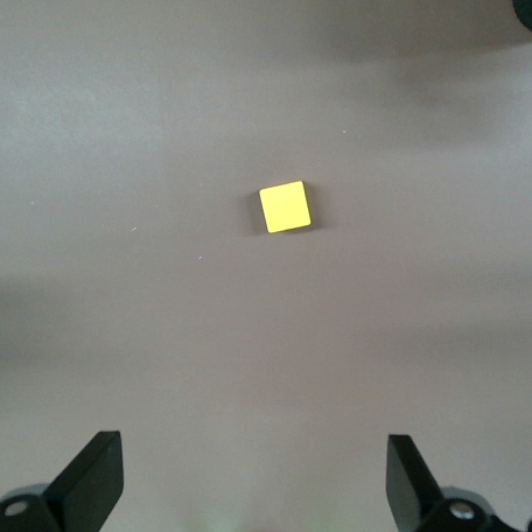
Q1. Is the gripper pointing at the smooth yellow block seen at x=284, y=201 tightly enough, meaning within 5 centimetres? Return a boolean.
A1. false

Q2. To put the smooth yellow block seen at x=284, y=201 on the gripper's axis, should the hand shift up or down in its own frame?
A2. It's up.

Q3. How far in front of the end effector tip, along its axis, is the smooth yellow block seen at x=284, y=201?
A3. Around 354 millimetres to go.

